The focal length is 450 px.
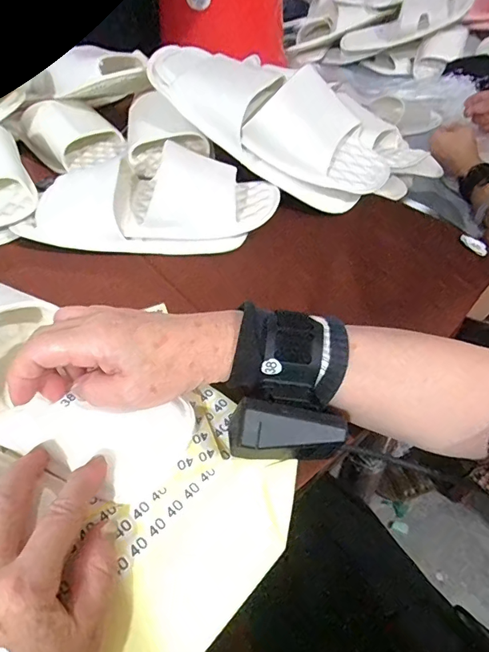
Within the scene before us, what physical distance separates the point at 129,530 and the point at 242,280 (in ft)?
0.756

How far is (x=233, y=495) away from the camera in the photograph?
0.275m

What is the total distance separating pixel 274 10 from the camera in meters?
0.969

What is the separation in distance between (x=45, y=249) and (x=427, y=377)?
14.41 inches

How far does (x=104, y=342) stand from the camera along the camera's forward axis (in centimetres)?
26.1

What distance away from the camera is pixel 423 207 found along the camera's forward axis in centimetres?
65.0

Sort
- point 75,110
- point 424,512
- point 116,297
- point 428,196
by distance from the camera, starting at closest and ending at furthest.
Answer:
1. point 116,297
2. point 75,110
3. point 428,196
4. point 424,512

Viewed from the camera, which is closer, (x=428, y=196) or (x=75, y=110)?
(x=75, y=110)

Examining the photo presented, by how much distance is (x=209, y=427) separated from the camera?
11.74 inches

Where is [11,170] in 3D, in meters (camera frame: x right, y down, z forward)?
(-0.239, -0.159, 0.458)

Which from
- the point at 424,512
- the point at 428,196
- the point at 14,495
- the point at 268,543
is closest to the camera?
the point at 14,495

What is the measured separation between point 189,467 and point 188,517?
0.095ft

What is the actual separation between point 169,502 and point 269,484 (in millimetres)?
62

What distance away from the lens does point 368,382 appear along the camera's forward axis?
0.929 ft

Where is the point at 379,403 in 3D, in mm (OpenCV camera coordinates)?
(86, 50, 286)

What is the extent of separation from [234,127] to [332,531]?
42.9cm

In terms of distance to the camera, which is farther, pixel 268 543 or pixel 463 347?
pixel 463 347

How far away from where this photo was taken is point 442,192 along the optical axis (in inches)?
27.29

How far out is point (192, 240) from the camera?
1.414 ft

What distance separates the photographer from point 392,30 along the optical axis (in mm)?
1034

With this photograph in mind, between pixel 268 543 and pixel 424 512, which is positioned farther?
pixel 424 512

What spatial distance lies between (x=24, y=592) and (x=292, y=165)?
1.360 feet

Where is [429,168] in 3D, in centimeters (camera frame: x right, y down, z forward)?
(26.5, -22.5, 64.1)
